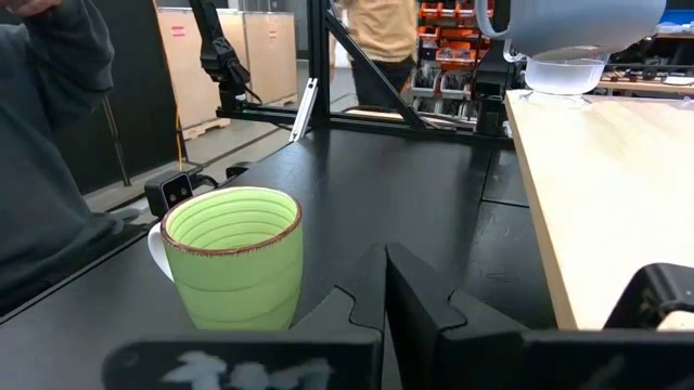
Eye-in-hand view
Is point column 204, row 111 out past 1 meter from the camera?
yep
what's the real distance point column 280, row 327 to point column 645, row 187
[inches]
10.1 inches
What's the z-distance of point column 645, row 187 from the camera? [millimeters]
208 millimeters
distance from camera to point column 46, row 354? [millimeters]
284 millimeters
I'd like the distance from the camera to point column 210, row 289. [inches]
8.6 inches
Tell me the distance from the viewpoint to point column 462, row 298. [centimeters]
6.9 centimeters
